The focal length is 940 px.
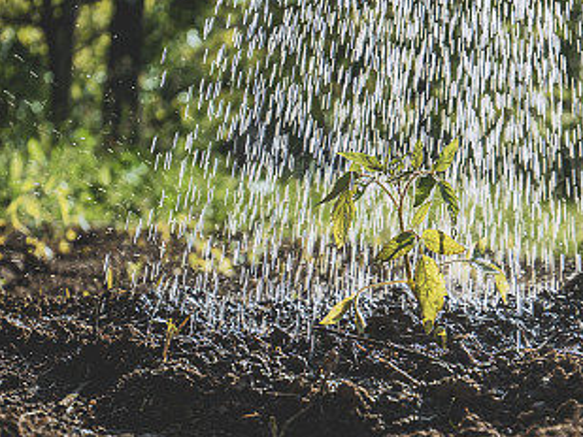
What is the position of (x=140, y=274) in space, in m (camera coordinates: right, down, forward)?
(-0.44, 0.17, 2.93)

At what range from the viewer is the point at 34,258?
10.4ft

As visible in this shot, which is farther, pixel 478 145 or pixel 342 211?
pixel 478 145

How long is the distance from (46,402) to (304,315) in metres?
0.70

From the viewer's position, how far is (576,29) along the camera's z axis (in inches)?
240

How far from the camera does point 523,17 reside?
561 centimetres

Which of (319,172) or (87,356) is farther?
(319,172)

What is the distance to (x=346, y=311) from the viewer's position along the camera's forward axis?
2.26m

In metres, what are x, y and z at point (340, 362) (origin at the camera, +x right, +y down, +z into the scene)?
(0.10, 0.29, 1.88)

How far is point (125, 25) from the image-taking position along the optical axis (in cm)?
839

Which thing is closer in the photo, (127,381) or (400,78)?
(127,381)

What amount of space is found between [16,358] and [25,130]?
5126mm

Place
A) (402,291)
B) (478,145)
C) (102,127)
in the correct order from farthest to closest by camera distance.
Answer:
1. (102,127)
2. (478,145)
3. (402,291)

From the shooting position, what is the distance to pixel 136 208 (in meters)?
4.34

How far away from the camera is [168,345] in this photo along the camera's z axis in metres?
1.99

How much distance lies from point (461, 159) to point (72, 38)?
4.77m

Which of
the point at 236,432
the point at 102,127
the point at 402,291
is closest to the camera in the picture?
the point at 236,432

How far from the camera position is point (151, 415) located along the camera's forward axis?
1.72 m

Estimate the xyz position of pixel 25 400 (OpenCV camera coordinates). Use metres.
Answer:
(-0.47, 0.33, 1.79)

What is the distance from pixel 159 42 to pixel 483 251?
6.04 meters

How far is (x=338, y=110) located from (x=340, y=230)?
14.6 ft

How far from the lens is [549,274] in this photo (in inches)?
115

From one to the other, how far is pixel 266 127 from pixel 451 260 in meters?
5.10
